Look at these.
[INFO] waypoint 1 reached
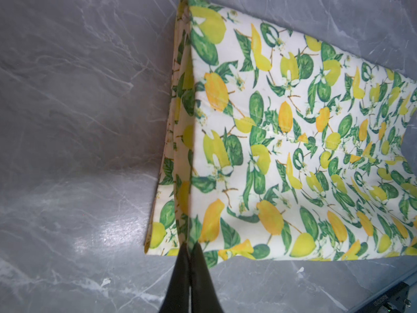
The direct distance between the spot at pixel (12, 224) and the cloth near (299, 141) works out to 243mm.
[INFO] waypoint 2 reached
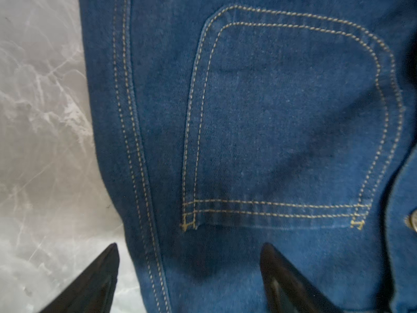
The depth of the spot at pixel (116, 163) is 115mm.
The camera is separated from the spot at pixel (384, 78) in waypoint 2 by 111mm.
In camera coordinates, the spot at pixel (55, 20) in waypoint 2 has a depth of 105mm.
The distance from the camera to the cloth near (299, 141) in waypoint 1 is 184mm.
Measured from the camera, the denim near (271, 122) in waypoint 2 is 108mm away.
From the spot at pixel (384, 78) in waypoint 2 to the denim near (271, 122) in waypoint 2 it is 68mm.
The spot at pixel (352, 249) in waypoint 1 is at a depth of 174mm.
